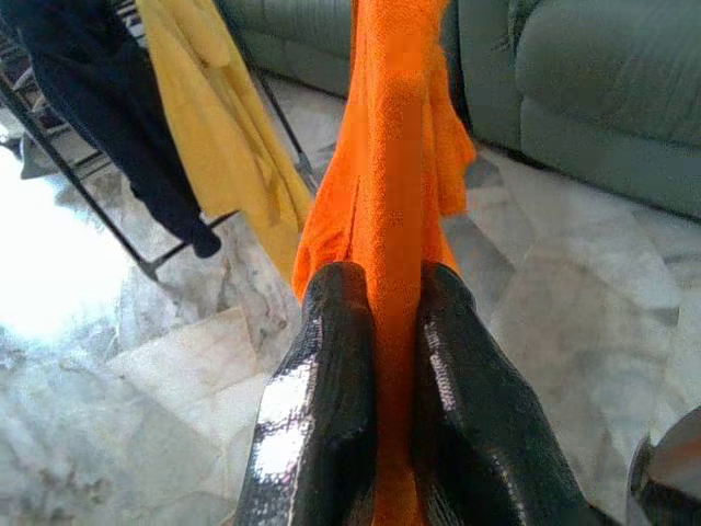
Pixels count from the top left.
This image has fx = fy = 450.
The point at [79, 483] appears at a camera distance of 84 centimeters.
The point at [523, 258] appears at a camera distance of 104 centimeters.
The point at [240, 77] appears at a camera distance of 67 centimeters.
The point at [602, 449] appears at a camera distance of 75 centimeters.
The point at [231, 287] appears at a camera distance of 111 centimeters.
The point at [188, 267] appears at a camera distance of 119 centimeters.
